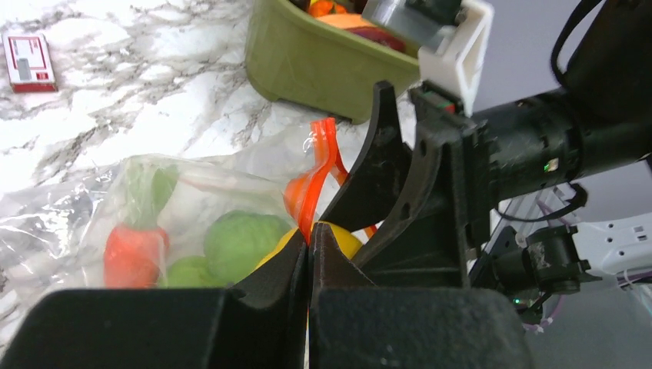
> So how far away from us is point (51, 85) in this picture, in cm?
From the lens, point (51, 85) is about 36.7 cm away.
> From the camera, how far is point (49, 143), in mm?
The z-distance from the camera to point (49, 143) is 352 mm.
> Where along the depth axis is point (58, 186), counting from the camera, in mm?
Relative to the camera, point (58, 186) sits at a depth of 339 mm.
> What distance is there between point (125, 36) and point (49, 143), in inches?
Point (125, 36) and point (49, 143) are 7.1 in apart.
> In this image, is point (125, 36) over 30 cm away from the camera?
Yes
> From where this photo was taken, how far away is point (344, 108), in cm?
Looking through the camera, point (344, 108) is about 50.7 cm away.
